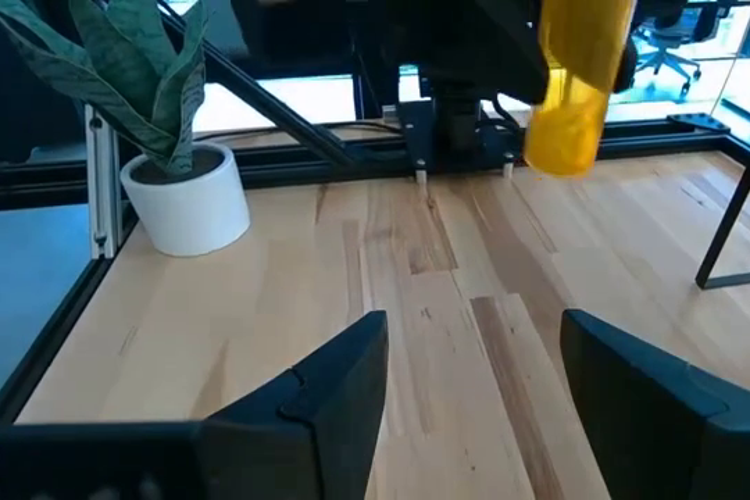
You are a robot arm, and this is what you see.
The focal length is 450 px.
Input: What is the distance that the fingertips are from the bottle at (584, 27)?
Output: I'd put it at 9.7cm.
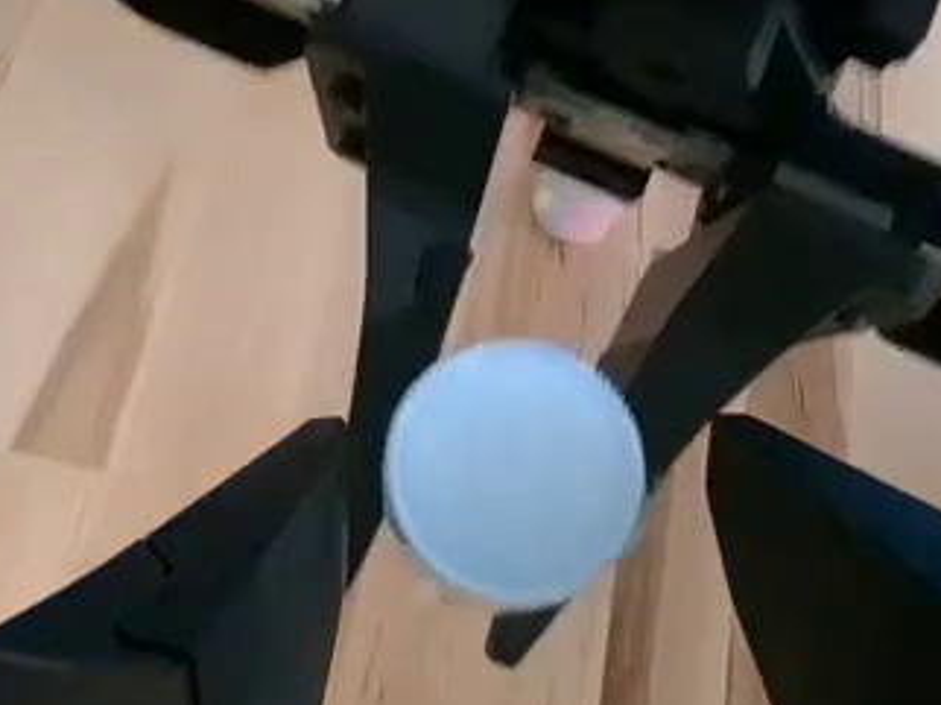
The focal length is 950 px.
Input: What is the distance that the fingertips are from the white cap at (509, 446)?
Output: I'd put it at 1.3cm.
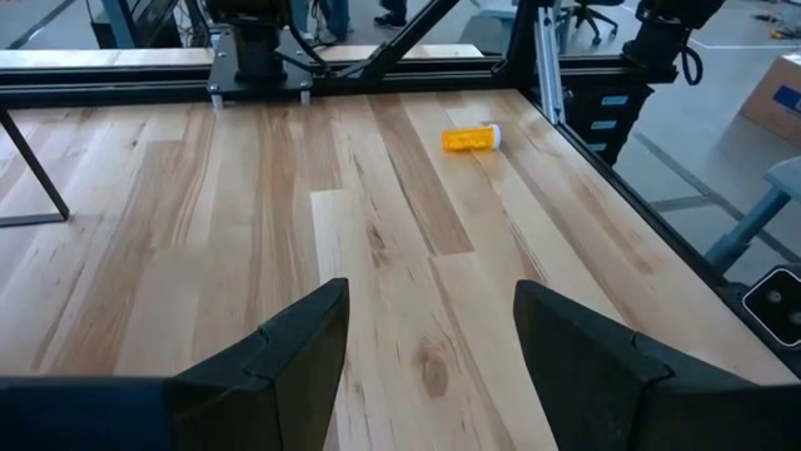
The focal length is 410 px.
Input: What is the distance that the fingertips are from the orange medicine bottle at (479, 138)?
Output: I'd put it at 37.6cm.
